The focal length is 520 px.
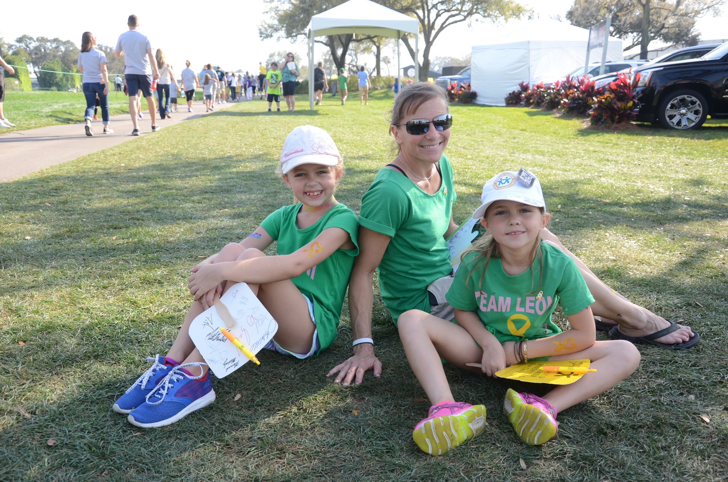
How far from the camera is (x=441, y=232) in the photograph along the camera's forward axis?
267 cm

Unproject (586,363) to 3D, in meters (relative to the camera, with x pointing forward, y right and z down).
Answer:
(2.12, 0.91, 0.50)

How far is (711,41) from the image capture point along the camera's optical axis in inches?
1762

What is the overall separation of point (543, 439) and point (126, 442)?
155cm

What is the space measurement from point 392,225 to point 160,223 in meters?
3.06

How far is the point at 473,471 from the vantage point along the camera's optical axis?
1.80 meters

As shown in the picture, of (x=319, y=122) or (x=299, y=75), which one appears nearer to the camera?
(x=319, y=122)

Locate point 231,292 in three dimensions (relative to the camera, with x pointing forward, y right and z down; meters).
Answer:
(2.26, -0.58, 0.23)

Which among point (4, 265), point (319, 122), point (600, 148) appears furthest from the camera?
point (319, 122)

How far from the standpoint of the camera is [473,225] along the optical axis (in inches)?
107

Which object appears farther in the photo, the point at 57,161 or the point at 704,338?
the point at 57,161

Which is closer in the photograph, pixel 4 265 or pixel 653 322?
pixel 653 322

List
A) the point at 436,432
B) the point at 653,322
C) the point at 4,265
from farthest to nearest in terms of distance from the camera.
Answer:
1. the point at 4,265
2. the point at 653,322
3. the point at 436,432

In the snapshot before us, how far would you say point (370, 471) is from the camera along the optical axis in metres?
1.81

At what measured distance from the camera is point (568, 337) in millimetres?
2176

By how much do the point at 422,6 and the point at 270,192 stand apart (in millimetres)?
41770

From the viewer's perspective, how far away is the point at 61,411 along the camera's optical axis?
6.82ft

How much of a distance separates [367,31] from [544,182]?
13.4 metres

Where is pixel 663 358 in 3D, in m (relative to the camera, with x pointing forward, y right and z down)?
(2.52, 1.47, 0.57)

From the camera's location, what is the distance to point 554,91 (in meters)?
16.5

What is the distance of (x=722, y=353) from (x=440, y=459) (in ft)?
5.43

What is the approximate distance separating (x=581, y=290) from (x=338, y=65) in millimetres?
44525

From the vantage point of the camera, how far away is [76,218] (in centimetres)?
478
